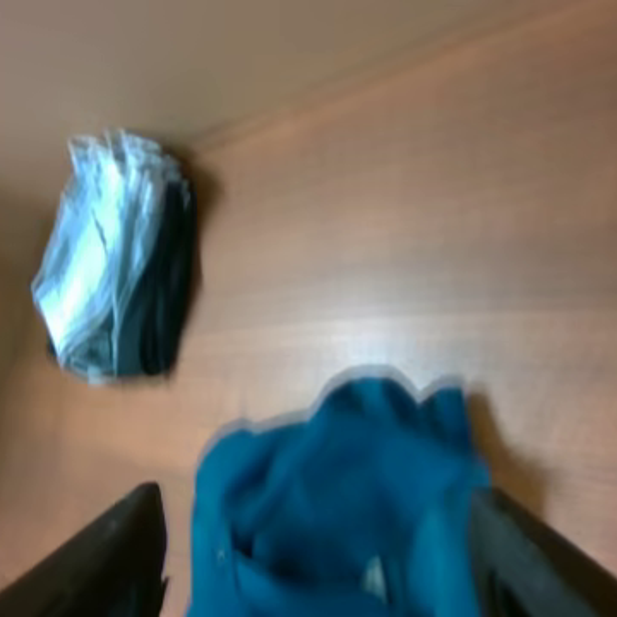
the blue cloth at column 336, row 491 distance (gripper tips) (mm): 246
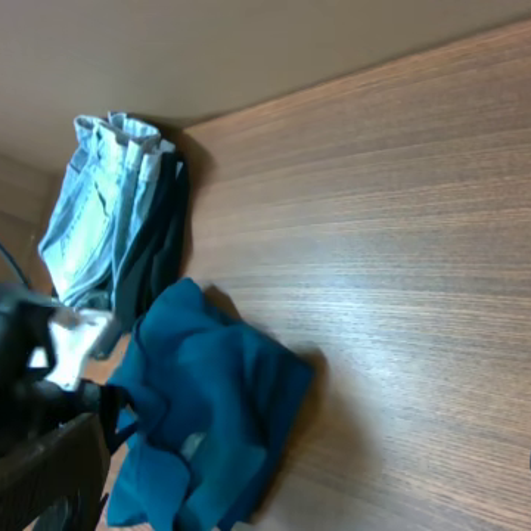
the blue cloth at column 214, row 382 distance (gripper tips) (mm): 343
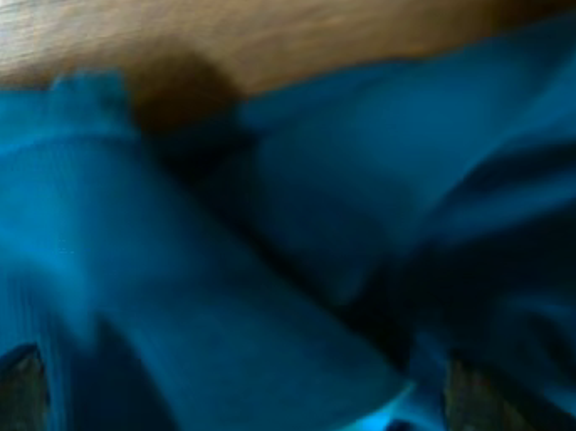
the blue cloth at column 504, row 202 distance (gripper tips) (mm): 94
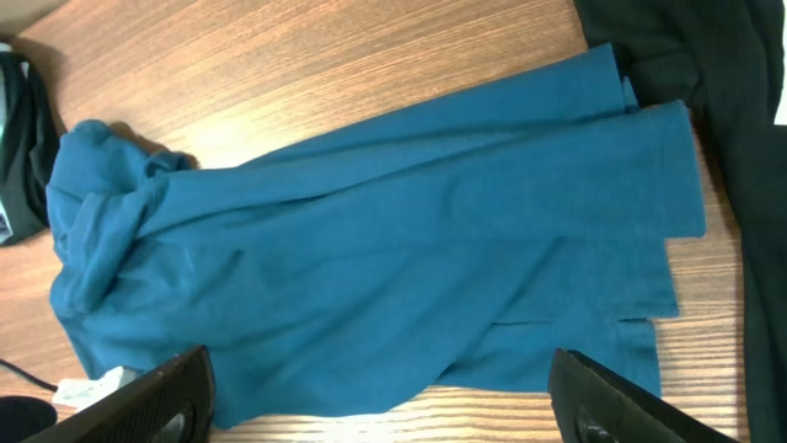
the blue cloth at column 384, row 263 distance (gripper tips) (mm): 264
